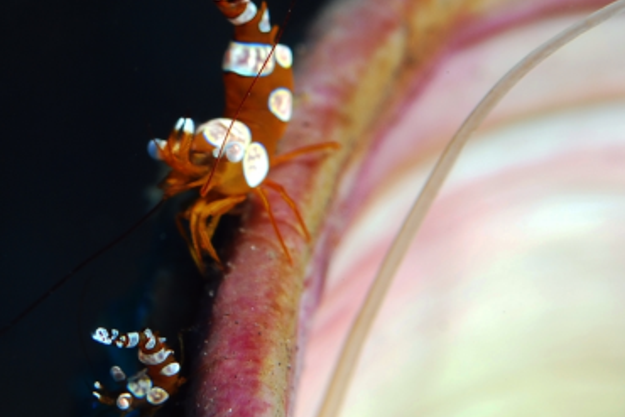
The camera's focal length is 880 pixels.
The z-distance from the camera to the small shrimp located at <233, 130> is 2 inches.
